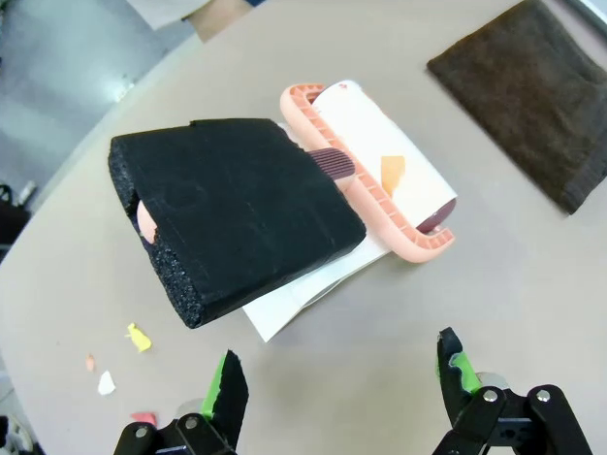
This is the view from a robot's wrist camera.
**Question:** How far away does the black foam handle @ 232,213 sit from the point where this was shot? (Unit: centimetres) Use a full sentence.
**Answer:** Looking through the camera, the black foam handle @ 232,213 is about 12.1 cm away.

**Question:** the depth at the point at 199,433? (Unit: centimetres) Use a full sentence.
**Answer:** The z-distance from the camera to the point at 199,433 is 8.2 cm.

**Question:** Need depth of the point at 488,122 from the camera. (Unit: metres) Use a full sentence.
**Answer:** The depth of the point at 488,122 is 0.235 m.

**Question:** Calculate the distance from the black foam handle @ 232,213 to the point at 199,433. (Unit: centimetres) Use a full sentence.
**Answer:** As the crow flies, the black foam handle @ 232,213 to the point at 199,433 is 7.3 cm.

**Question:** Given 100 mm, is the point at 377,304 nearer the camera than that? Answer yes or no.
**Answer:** No

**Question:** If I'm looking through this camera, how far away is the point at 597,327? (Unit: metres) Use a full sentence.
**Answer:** The point at 597,327 is at a depth of 0.195 m.

